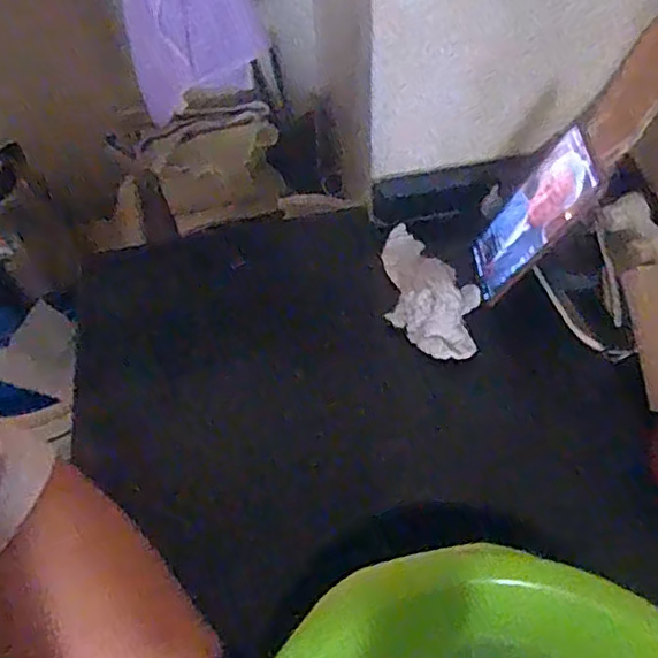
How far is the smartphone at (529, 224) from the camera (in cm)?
56.2
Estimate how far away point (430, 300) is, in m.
0.59
